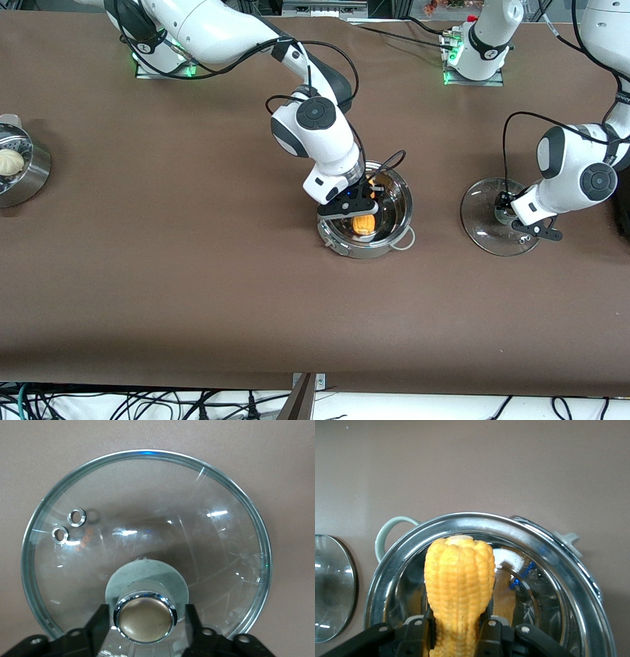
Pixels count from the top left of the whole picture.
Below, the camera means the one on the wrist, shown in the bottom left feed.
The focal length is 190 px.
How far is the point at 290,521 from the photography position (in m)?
0.181

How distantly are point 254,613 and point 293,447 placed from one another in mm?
162

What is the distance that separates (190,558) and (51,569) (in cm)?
13.6

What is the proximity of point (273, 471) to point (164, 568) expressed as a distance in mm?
130

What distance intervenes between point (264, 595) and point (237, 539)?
0.068m

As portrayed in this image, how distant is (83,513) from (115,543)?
0.039m

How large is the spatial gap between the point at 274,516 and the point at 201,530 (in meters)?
0.071

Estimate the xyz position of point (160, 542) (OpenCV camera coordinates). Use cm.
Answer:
(0.1, 0.2, 18.1)

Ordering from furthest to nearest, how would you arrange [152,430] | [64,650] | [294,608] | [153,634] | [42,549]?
1. [294,608]
2. [42,549]
3. [152,430]
4. [153,634]
5. [64,650]

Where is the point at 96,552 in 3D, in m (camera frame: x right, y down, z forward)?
(-0.060, 0.012, 0.181)

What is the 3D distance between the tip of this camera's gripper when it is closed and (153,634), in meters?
0.039

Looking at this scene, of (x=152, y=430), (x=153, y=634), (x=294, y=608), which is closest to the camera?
(x=153, y=634)

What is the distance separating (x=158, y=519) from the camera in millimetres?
175

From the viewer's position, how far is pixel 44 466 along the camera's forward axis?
0.523 feet

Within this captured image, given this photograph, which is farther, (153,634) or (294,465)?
(294,465)

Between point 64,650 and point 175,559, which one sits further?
point 175,559

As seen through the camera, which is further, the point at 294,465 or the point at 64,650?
the point at 294,465

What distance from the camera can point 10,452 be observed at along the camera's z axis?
15.6 cm

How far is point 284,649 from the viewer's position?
0.221 metres

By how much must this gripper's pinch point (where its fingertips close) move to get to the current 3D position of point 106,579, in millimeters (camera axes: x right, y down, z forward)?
(-42, -24, 25)

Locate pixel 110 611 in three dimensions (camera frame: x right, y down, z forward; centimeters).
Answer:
(-3.9, 5.7, 15.3)

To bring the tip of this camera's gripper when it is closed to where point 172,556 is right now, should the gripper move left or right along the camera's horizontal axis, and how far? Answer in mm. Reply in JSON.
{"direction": "right", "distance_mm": 23}

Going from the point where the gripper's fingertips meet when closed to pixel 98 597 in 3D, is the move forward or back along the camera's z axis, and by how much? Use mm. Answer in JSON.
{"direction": "forward", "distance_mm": 30}

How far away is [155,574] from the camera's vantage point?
143 mm

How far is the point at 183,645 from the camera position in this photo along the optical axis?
0.213m

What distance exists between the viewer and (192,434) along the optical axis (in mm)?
158

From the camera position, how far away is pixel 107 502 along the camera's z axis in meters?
0.169
